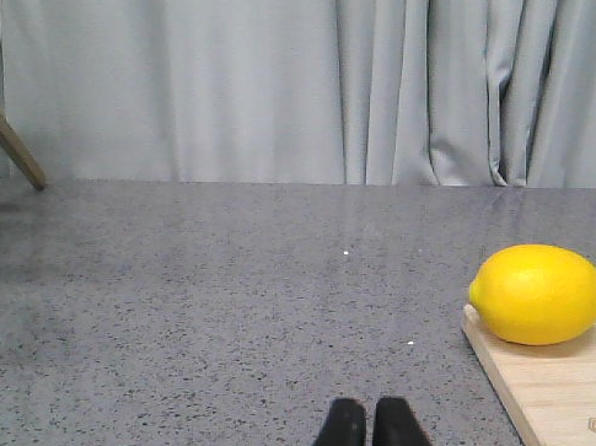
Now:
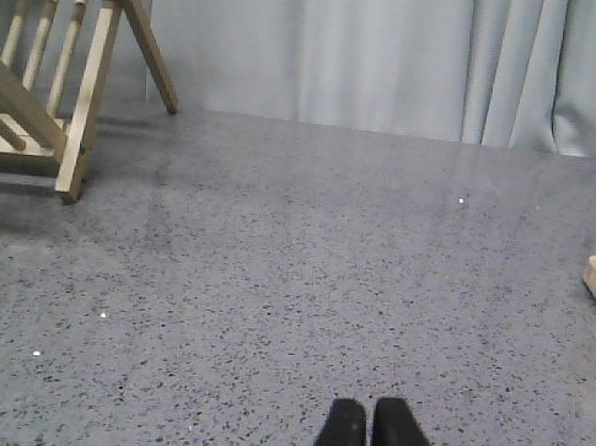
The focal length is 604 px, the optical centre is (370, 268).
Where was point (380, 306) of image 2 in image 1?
[263, 393]
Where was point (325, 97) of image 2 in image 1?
[203, 154]
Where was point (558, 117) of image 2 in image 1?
[434, 151]
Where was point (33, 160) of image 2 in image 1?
out of view
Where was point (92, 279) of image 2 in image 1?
out of view
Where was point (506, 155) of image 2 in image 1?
[390, 194]
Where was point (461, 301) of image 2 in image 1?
[345, 372]
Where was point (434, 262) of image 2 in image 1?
[318, 330]
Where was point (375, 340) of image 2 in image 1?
[257, 436]
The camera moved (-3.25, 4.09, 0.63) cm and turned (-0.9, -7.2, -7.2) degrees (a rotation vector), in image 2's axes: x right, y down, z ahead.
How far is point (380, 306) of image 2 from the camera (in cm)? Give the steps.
In image 1: (263, 393)
Lens distortion: small
With the camera's turn undone = (263, 393) rotated by (0.9, 7.2, 7.2) degrees = (326, 372)
Disparity in y = 372 - 306 = 66 px
Pixels from centre = 372 - 268 = 104 px
Depth = (focal length * move down - pixels from centre * move ahead) / disparity = (604 * 4.09 - 104 * 0.63) / 66 = (2470.36 - 65.52) / 66 = 2404.84 / 66 = 36.4 cm
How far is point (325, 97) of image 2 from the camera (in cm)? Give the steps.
In image 1: (203, 154)
Lens distortion: small
With the camera's turn undone = (203, 154) rotated by (0.9, 7.2, 7.2) degrees = (297, 132)
Disparity in y = 132 - 97 = 35 px
Pixels from centre = 132 - 268 = -136 px
Depth = (focal length * move down - pixels from centre * move ahead) / disparity = (604 * 4.09 - (-136) * 0.63) / 35 = (2470.36 - (-85.68)) / 35 = 2556.04 / 35 = 73.0 cm
